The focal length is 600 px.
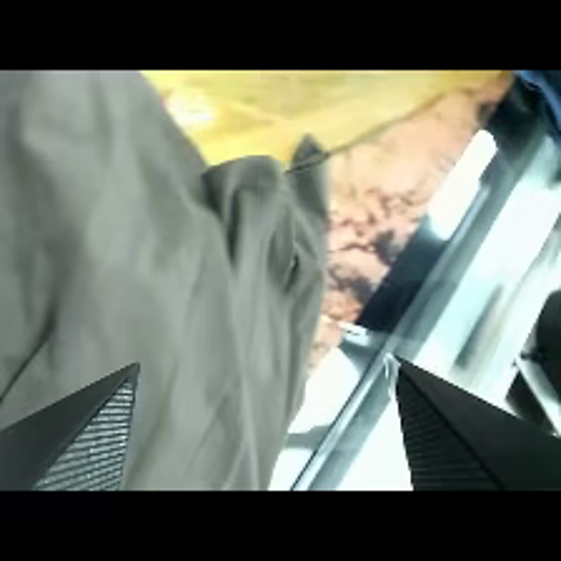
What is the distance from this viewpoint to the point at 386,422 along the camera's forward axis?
532mm

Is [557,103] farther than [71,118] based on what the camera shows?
Yes

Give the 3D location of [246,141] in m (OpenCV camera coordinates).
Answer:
(-0.011, -0.108, 0.437)

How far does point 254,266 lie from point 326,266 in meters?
0.076

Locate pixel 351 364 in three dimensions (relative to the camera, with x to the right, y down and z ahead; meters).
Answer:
(0.077, 0.063, 0.513)

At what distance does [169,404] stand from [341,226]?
0.673 feet

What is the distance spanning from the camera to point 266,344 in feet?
1.478

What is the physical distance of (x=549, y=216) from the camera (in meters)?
0.683

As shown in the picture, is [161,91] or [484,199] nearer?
[161,91]

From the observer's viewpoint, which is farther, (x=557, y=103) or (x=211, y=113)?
(x=557, y=103)

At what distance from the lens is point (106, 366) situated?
37.1 cm

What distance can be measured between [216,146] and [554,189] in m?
0.449

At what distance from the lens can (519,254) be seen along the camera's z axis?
64.7cm

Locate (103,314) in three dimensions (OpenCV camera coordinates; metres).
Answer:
(-0.097, 0.015, 0.370)

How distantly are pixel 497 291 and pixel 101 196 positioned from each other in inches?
17.04

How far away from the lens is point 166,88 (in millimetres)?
400

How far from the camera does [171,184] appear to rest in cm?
39.6

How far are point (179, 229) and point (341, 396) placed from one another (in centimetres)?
21.0

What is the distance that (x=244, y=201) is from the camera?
433 millimetres

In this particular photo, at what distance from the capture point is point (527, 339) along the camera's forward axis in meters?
0.622

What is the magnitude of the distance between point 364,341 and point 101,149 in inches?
10.83
